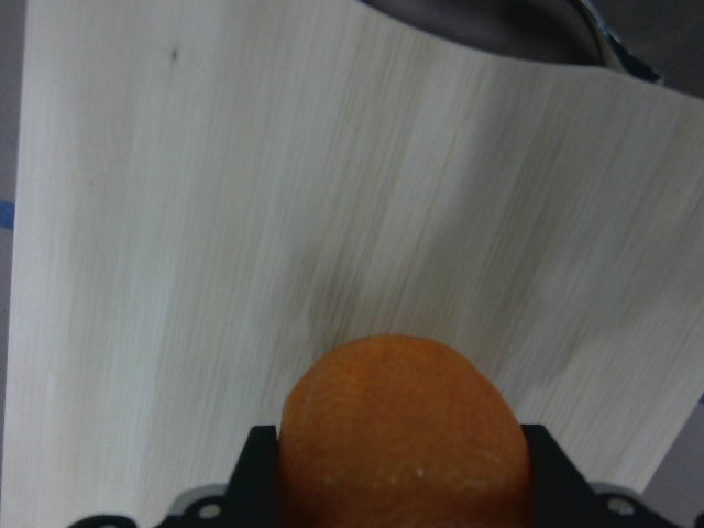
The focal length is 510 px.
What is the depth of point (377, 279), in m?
0.17
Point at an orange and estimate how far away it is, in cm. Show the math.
Pixel: (399, 439)
Opposite edges: (281, 431), (521, 431)
Size in pixels = 521 - 281 = 240 px
True size ≈ 6.5 cm
Depth = focal length × true size / size in pixels = 510 × 6.5 / 240 = 13.8 cm
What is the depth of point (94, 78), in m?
0.15
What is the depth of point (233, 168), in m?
0.15
